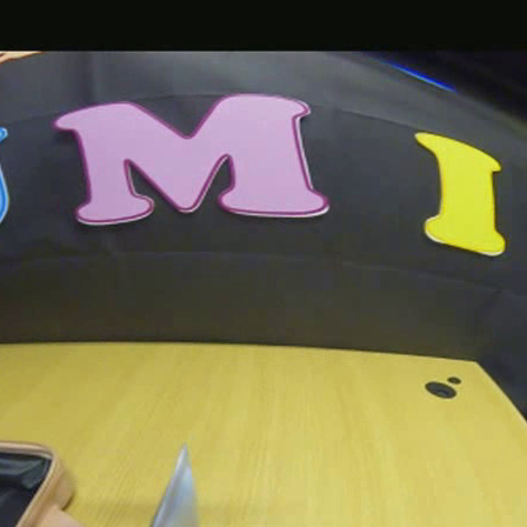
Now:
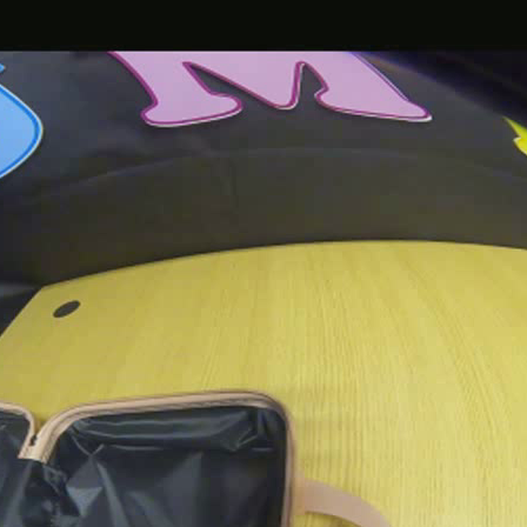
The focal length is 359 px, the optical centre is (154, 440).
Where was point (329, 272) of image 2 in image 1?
[191, 368]
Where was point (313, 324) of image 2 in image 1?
[146, 409]
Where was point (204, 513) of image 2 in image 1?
out of view
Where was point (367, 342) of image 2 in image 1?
[184, 427]
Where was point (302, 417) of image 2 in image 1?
[95, 476]
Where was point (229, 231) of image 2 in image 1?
[123, 325]
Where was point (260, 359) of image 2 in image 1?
[89, 431]
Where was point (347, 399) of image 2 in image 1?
[138, 467]
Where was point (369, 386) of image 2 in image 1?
[164, 460]
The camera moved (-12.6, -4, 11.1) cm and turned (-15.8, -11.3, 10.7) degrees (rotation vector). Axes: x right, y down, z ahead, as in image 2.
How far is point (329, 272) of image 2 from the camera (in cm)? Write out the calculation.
Match in image 1: (191, 368)
Lens distortion: too large to triangulate
Depth by eye ≈ 42.4 cm
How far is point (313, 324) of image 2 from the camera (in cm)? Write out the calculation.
Match in image 1: (146, 409)
Lens distortion: too large to triangulate
Depth by eye ≈ 38.0 cm
